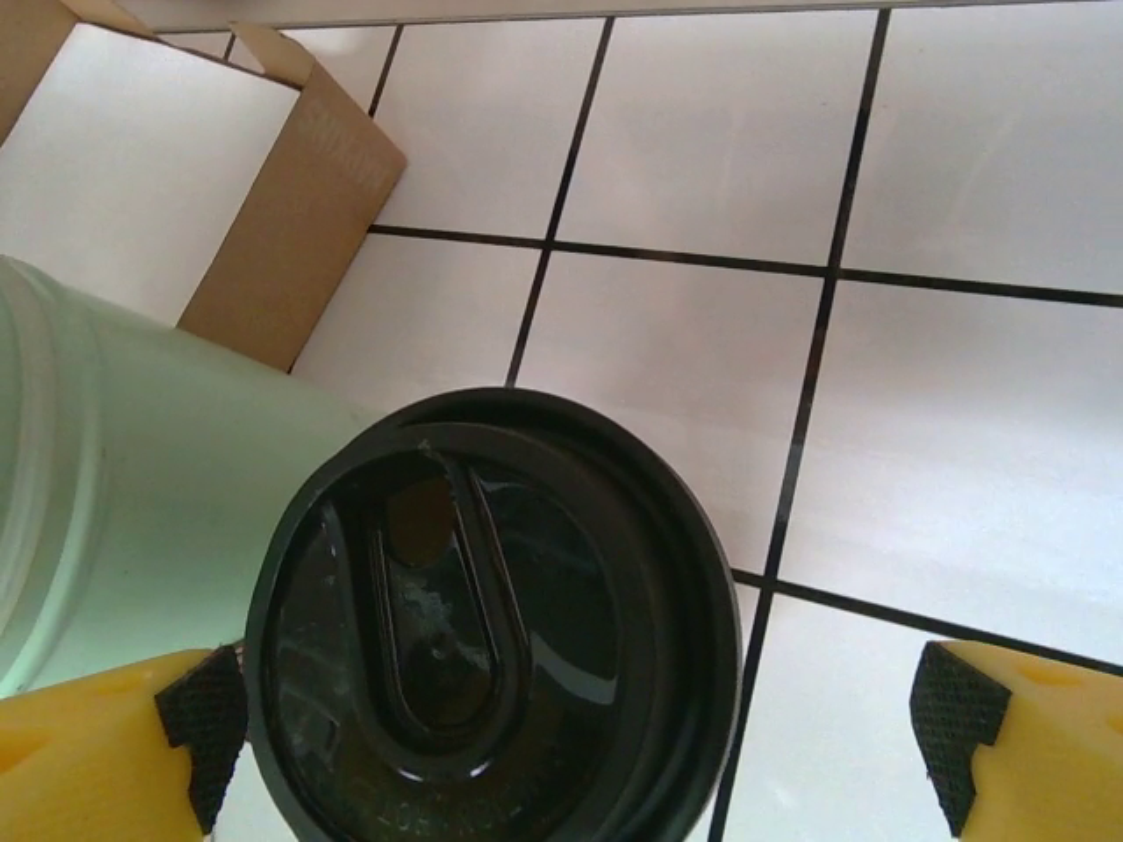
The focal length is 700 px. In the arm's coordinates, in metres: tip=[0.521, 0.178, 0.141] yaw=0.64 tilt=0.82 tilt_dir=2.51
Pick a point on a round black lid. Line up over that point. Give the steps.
Round black lid: at (492, 614)
Where the gripper would land: (591, 681)
Offset right in the image ~ -0.014 m
Offset up in the image ~ 0.010 m
Image right, in the arm's axes = (cos(yaw), sin(yaw)) = (cos(0.64), sin(0.64)) = (0.802, 0.597)
Image up, in the arm's axes = (-sin(yaw), cos(yaw)) = (-0.597, 0.802)
Move = offset right * image right + offset up * image up = -0.014 * (0.802, 0.597) + 0.010 * (-0.597, 0.802) = (-0.017, 0.000) m
Goal = tip + move = (0.521, 0.178) + (-0.017, 0.000) = (0.504, 0.178) m
Length of the move = sqrt((-0.017)**2 + 0.000**2) = 0.017 m
Lined up before moving (within 0.02 m)? 0.017 < 0.02, so yes
